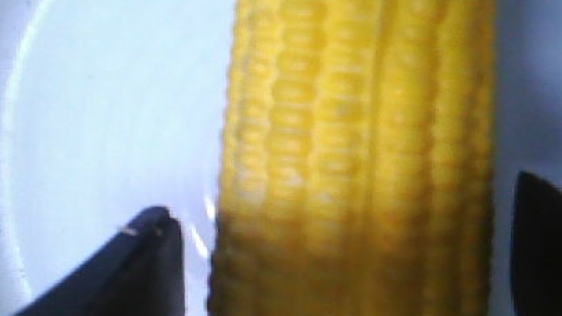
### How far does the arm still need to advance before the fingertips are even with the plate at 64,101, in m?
0.056m

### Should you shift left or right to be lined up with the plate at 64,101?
Left

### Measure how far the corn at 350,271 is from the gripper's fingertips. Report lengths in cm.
1.8cm

